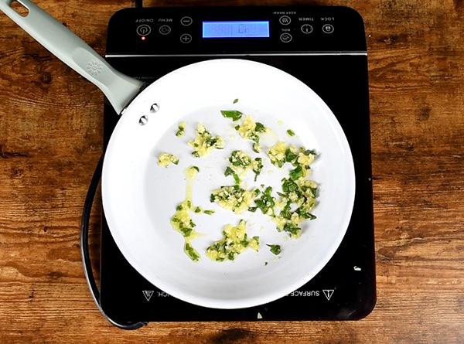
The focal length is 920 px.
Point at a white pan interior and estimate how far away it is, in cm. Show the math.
Location: (165, 187)
Endpoints: (165, 289), (281, 71)
Size in the image = sqrt((281 - 165)**2 + (289 - 71)**2) = 247 px
True size ~ 26.2 cm
Distance from the camera = focal length * true size / size in the image = 920 * 26.2 / 247 = 97.6 cm
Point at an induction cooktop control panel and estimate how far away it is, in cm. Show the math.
Location: (235, 29)
Endpoints: (110, 34), (363, 29)
Size in the image = sqrt((363 - 110)**2 + (34 - 29)**2) = 253 px
True size ~ 27.8 cm
Distance from the camera = focal length * true size / size in the image = 920 * 27.8 / 253 = 101.1 cm
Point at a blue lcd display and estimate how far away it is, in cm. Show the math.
Location: (235, 29)
Endpoints: (203, 29), (268, 29)
Size in the image = 268 - 203 = 65 px
True size ~ 7.2 cm
Distance from the camera = focal length * true size / size in the image = 920 * 7.2 / 65 = 101.9 cm
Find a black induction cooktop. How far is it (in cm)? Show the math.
Location: (300, 57)
Endpoints: (247, 8), (267, 319)
Size in the image = sqrt((267 - 247)**2 + (319 - 8)**2) = 312 px
True size ~ 34.1 cm
Distance from the camera = focal length * true size / size in the image = 920 * 34.1 / 312 = 100.6 cm
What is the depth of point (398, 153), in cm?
100.0
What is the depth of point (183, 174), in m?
0.984
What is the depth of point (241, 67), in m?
0.965
